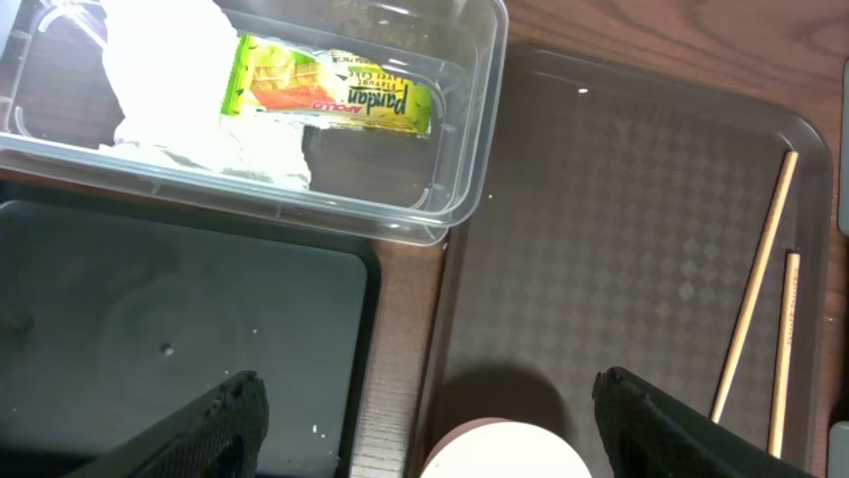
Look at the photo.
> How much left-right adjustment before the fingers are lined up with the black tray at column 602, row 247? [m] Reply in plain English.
Measured left/right from the fingertips, the black tray at column 602, row 247 sits 0.136 meters to the right.
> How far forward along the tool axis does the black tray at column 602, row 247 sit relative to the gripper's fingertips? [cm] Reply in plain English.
The remaining forward travel before the fingers are even with the black tray at column 602, row 247 is 22.6 centimeters.
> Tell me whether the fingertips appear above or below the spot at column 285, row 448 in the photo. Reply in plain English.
In the photo, the fingertips are above the spot at column 285, row 448.
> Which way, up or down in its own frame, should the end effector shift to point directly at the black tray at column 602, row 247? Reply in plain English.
In the gripper's own frame, the vertical direction toward the black tray at column 602, row 247 is down.
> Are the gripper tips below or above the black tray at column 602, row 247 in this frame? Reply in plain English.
In the frame, the gripper tips are below the black tray at column 602, row 247.
